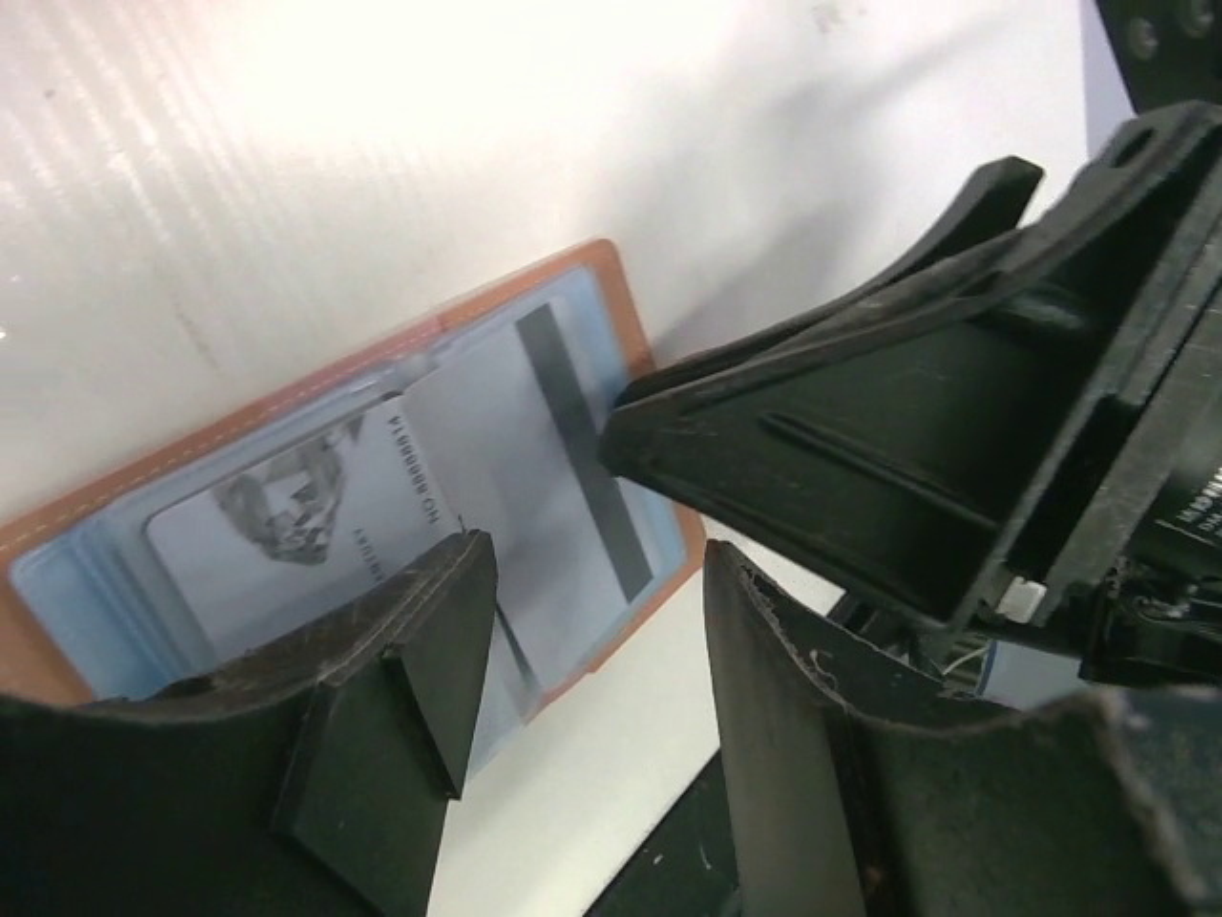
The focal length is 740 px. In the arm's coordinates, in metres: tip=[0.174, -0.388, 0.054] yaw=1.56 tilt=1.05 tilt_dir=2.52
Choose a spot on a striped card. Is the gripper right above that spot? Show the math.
Striped card: pixel (556, 461)
Going straight down, the gripper lands at: (513, 517)
Error right in the image: about 0.013 m
Error up in the image: about 0.012 m
Image right, in the arm's axes = (cos(yaw), sin(yaw)) = (cos(1.56), sin(1.56)) = (0.011, 1.000)
Image up, in the arm's axes = (-sin(yaw), cos(yaw)) = (-1.000, 0.011)
Move = error right * image right + error up * image up = 0.013 * (0.011, 1.000) + 0.012 * (-1.000, 0.011) = (-0.012, 0.013) m
Goal = tip + move = (0.174, -0.388) + (-0.012, 0.013) = (0.162, -0.375) m
Distance to move = sqrt((-0.012)^2 + 0.013^2) = 0.018 m
Lined up (within 0.02 m)? 0.018 < 0.02, so yes
